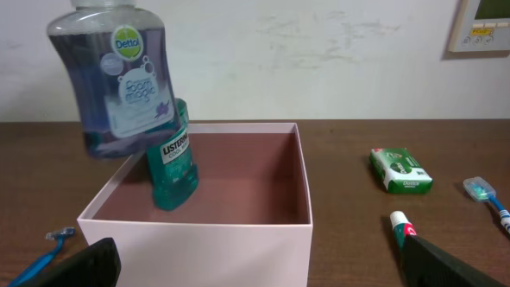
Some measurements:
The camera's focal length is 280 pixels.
### Is there more horizontal room between the teal mouthwash bottle @ column 173, row 169 and the right edge of the photo than between it and the left edge?
Yes.

### Between the teal mouthwash bottle @ column 173, row 169 and the image centre, which has the larger pixel x-coordinate, the object or the centre?
The centre.

